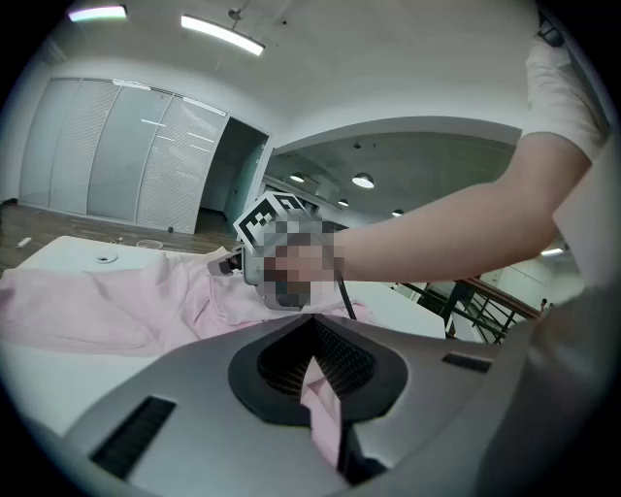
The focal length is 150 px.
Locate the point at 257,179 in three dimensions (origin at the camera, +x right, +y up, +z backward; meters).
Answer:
(-1.105, 1.389, -2.785)

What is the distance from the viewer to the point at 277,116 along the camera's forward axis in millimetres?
2430

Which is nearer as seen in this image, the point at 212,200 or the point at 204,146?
the point at 204,146

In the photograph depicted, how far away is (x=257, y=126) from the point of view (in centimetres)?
234.0

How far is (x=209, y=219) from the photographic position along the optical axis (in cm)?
374.7

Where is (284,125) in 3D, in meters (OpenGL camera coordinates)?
(-0.557, 2.610, -2.609)

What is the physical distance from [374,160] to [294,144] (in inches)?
109.56

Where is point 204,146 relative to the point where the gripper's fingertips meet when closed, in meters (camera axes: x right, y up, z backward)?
(-1.908, 1.832, -1.837)

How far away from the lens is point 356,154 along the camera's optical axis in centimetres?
390.3

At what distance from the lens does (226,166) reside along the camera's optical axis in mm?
4491

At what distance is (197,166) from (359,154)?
4155 millimetres

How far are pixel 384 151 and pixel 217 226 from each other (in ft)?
15.890

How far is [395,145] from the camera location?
2751 mm

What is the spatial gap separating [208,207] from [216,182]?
0.964 metres

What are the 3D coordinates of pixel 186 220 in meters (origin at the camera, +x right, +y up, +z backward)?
(-2.335, 0.461, -2.234)

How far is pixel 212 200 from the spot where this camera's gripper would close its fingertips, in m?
6.103

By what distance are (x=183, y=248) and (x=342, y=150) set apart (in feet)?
15.476

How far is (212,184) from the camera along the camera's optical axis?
4.467 m

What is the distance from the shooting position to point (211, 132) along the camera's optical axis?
1.911 m

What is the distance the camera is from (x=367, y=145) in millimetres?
3222

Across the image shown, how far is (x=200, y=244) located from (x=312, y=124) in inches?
108.59
